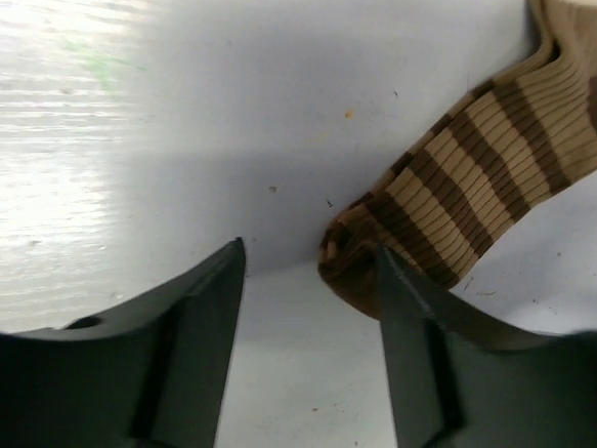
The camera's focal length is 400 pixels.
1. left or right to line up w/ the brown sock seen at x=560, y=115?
Right.
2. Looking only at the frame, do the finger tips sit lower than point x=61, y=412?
No.
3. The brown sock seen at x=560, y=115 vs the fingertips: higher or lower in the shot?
Higher.
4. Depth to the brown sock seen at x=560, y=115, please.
0.184 metres.
